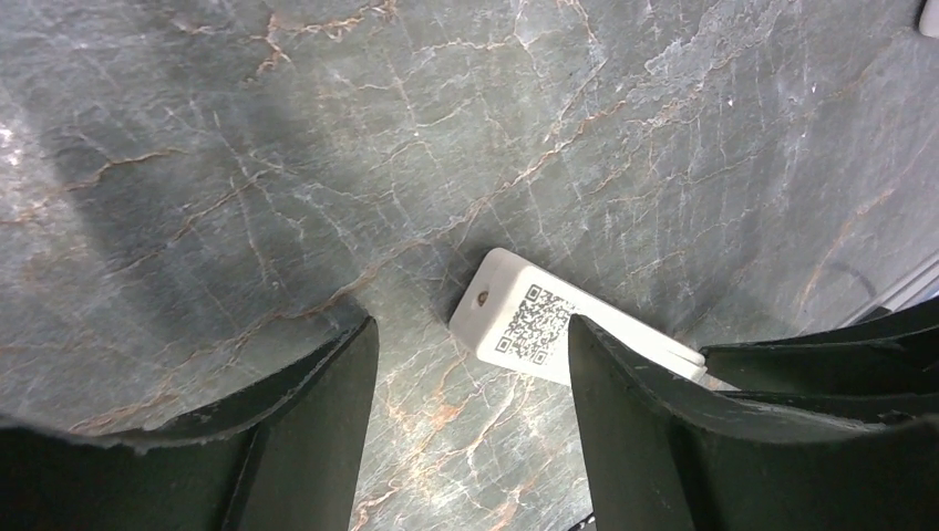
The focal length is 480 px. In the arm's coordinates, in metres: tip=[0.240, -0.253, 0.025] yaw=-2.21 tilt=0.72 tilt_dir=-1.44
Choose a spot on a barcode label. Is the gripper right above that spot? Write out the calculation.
Barcode label: pixel (536, 326)
Spot straight below the gripper: (459, 317)
Offset right in the picture ≈ 0.025 m
Offset up in the picture ≈ -0.007 m
Picture right, in the arm's axes = (cos(yaw), sin(yaw)) = (cos(-2.21), sin(-2.21)) = (-0.597, -0.803)
Picture up, in the arm's axes = (-sin(yaw), cos(yaw)) = (0.803, -0.597)
Move = offset right · picture right + offset up · picture up = 0.025 · (-0.597, -0.803) + (-0.007) · (0.803, -0.597) = (-0.021, -0.016) m
Goal = tip + move = (0.240, -0.253) + (-0.021, -0.016) = (0.219, -0.269) m
Length of the move = √((-0.021)² + (-0.016)²) = 0.026 m
Lined up (within 0.02 m)? 0.026 ≥ 0.02, so no
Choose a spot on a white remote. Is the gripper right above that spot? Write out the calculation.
White remote: pixel (519, 303)
Spot straight below the gripper: (459, 317)
Offset right in the picture ≈ 0.017 m
Offset up in the picture ≈ 0.004 m
Picture right, in the arm's axes = (cos(yaw), sin(yaw)) = (cos(-2.21), sin(-2.21)) = (-0.597, -0.803)
Picture up, in the arm's axes = (-sin(yaw), cos(yaw)) = (0.803, -0.597)
Move = offset right · picture right + offset up · picture up = 0.017 · (-0.597, -0.803) + 0.004 · (0.803, -0.597) = (-0.007, -0.016) m
Goal = tip + move = (0.240, -0.253) + (-0.007, -0.016) = (0.233, -0.269) m
Length of the move = √((-0.007)² + (-0.016)²) = 0.017 m
Lined up (within 0.02 m)? 0.017 < 0.02, so yes
